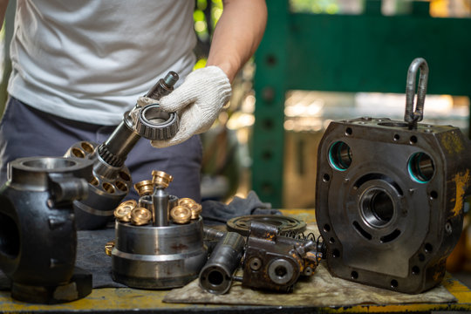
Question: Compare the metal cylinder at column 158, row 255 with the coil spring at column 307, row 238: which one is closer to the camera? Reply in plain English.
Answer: Between the metal cylinder at column 158, row 255 and the coil spring at column 307, row 238, the one closer to the camera is the metal cylinder.

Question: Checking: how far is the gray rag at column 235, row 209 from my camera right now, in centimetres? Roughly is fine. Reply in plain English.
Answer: The gray rag at column 235, row 209 is at a depth of 193 centimetres.

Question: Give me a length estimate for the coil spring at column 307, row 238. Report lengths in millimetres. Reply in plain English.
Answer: In real life, the coil spring at column 307, row 238 is about 86 millimetres long.

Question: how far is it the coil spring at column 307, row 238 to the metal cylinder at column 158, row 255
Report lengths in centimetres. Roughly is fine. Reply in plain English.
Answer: The coil spring at column 307, row 238 and the metal cylinder at column 158, row 255 are 36 centimetres apart.

